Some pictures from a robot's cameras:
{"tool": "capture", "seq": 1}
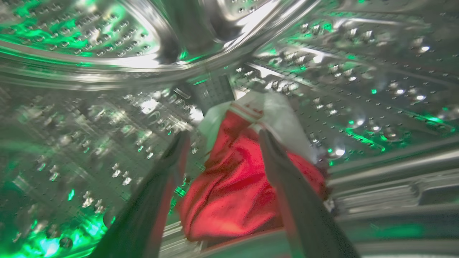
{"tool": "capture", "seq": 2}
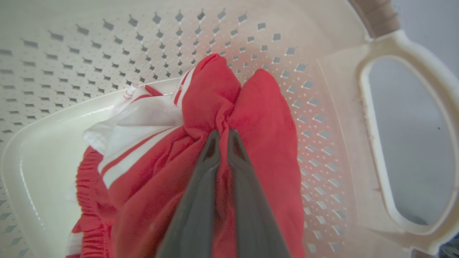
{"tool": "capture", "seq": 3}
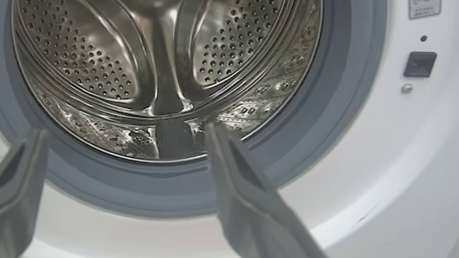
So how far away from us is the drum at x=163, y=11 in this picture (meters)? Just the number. 0.679
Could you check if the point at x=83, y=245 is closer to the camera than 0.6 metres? yep
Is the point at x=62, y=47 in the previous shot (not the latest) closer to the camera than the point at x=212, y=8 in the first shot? yep
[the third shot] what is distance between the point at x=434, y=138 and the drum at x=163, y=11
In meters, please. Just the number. 0.450
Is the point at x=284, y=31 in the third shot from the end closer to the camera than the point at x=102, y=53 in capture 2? nope
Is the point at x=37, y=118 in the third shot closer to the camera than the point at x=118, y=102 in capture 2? nope
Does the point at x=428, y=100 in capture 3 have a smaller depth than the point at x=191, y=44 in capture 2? nope
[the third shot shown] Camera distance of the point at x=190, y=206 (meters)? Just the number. 0.416
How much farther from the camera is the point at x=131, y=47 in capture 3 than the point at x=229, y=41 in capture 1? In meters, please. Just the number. 0.402
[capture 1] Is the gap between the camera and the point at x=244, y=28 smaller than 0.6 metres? yep
